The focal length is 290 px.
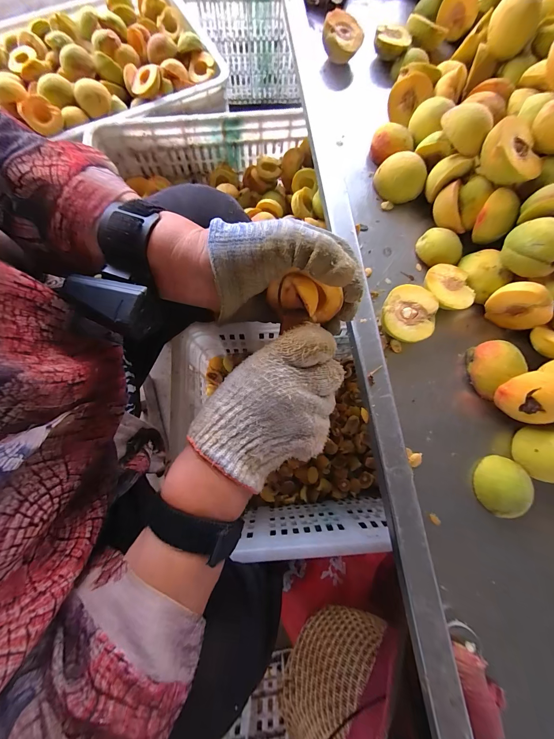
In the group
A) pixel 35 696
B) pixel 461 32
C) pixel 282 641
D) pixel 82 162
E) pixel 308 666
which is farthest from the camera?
pixel 282 641

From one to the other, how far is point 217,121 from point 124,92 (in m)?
0.213

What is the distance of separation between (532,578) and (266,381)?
352mm

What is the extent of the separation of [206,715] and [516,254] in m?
0.533

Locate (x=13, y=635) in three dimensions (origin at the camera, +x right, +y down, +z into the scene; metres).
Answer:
(-0.141, 0.142, 0.158)

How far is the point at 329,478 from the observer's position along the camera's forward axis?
67.5cm

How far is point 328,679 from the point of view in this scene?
1.173 ft

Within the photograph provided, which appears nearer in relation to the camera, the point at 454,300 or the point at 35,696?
the point at 35,696

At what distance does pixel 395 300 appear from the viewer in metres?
0.330

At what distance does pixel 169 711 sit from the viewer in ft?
0.557

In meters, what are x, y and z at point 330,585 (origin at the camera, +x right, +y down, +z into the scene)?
(0.093, 0.378, 0.514)

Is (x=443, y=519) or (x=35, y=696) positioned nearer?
(x=35, y=696)

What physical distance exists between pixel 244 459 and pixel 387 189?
1.294ft

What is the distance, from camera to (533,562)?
0.303m

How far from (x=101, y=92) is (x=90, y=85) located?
0.021 meters

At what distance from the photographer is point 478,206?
35.8 cm

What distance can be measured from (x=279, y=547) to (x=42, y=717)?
0.974 feet

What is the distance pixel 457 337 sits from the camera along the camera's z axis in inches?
15.22

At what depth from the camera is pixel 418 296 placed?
32.7 centimetres

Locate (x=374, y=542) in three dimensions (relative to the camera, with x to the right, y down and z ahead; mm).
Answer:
(135, 240, 409)

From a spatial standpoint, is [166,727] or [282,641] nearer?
[166,727]

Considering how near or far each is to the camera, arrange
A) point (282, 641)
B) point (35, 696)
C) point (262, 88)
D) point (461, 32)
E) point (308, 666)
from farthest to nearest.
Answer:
1. point (262, 88)
2. point (282, 641)
3. point (461, 32)
4. point (308, 666)
5. point (35, 696)

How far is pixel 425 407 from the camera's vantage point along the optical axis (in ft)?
1.097
